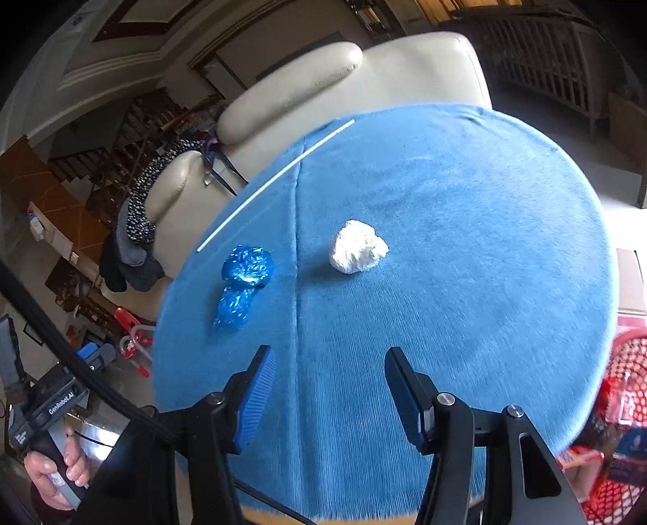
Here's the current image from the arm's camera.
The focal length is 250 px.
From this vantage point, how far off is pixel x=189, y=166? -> About 78.8 centimeters.
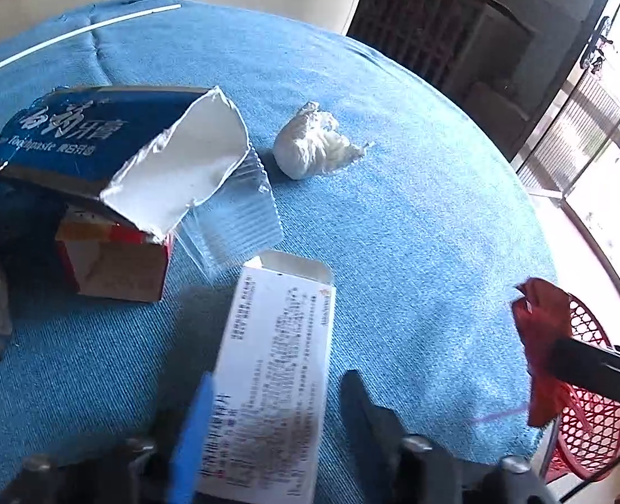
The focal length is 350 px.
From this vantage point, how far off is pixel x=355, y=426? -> About 9.2 centimeters.
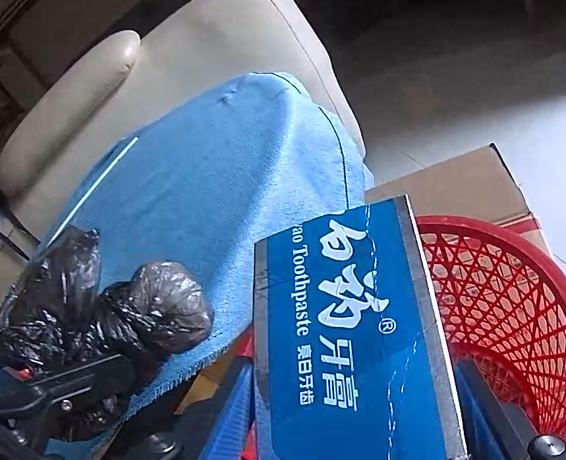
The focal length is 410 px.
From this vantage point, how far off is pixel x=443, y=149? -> About 122.9 centimeters.
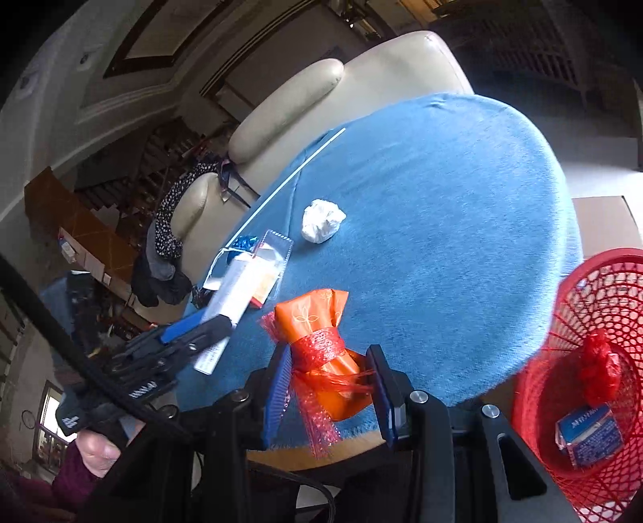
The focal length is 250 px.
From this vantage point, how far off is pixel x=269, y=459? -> About 17.7 centimeters.
